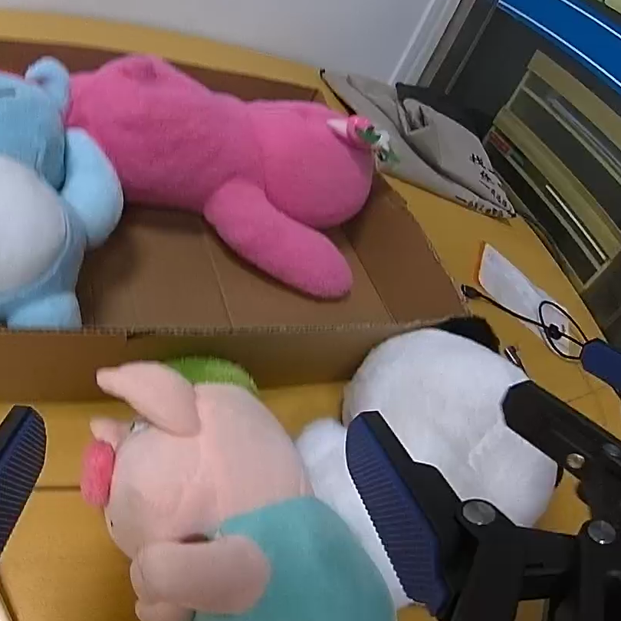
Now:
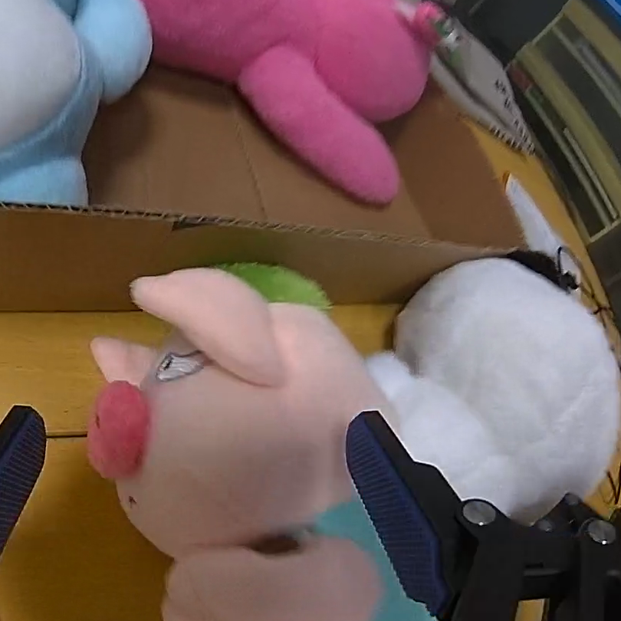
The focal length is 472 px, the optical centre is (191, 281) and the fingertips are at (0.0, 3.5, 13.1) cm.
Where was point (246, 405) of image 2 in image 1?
[180, 450]
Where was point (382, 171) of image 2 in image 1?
[332, 270]
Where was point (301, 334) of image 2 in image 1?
[217, 403]
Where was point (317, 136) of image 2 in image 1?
[269, 251]
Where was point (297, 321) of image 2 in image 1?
[217, 394]
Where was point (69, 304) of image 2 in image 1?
[72, 395]
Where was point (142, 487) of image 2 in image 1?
[113, 511]
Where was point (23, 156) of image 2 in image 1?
[31, 294]
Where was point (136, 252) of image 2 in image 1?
[111, 356]
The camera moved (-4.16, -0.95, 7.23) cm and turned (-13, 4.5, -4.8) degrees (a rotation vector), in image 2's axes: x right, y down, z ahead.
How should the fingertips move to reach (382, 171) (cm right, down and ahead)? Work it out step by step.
Same point in image 1: (332, 270)
Lens distortion: too large to triangulate
Depth ≈ 30.1 cm
Right of the camera ≈ 13.2 cm
Down from the camera ≈ -7.6 cm
From the fingertips = (right, down, depth) - fingertips = (13.2, -7.6, 30.1) - (0.0, 3.5, 13.1) = (13.2, -11.1, 17.0) cm
Is that point where the fingertips would close? no
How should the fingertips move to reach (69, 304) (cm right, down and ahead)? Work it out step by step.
Same point in image 1: (72, 395)
Lens distortion: too large to triangulate
Depth ≈ 18.7 cm
Right of the camera ≈ -5.0 cm
Down from the camera ≈ 0.9 cm
From the fingertips = (right, down, depth) - fingertips = (-5.0, 0.9, 18.7) - (0.0, 3.5, 13.1) = (-5.0, -2.6, 5.6) cm
Is that point where the fingertips would close? no
